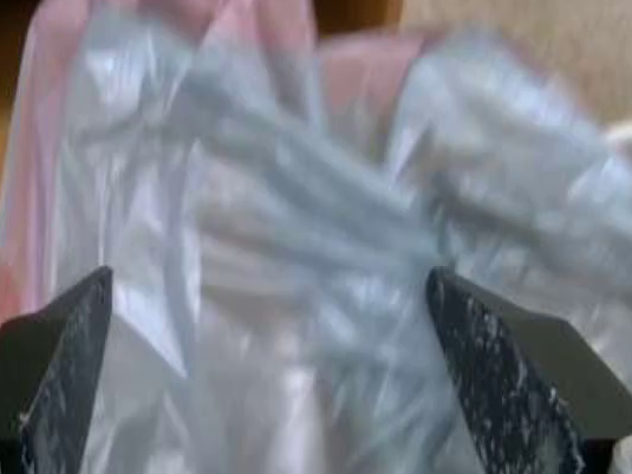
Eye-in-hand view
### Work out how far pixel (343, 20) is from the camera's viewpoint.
Somewhere near 55.3 cm.

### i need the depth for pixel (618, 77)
Roughly 62.3 cm from the viewpoint.

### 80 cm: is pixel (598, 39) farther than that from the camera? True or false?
False.

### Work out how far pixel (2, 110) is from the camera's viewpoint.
Roughly 49.0 cm.

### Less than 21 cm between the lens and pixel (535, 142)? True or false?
True.

